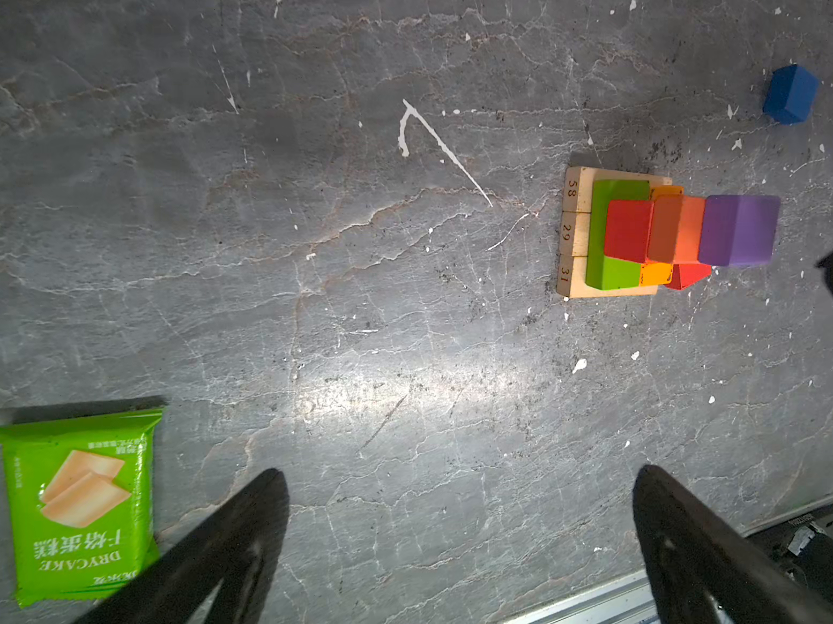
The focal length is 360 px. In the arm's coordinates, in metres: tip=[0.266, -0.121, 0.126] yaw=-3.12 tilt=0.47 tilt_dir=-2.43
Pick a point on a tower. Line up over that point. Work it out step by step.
Tower: pixel (644, 232)
Where the gripper would land: (383, 346)
Offset right in the image ≈ 0.121 m
Offset up in the image ≈ 0.059 m
Image right, in the arm's axes = (cos(yaw), sin(yaw)) = (cos(-3.12), sin(-3.12)) = (-1.000, -0.022)
Image up, in the arm's axes = (-sin(yaw), cos(yaw)) = (0.022, -1.000)
Move = offset right × image right + offset up × image up = 0.121 × (-1.000, -0.022) + 0.059 × (0.022, -1.000) = (-0.120, -0.062) m
New position = tip + move = (0.266, -0.121) + (-0.120, -0.062) = (0.146, -0.183) m
Length of the move = √((-0.120)² + (-0.062)²) = 0.135 m
Already lined up (within 0.02 m)? 0.135 ≥ 0.02, so no
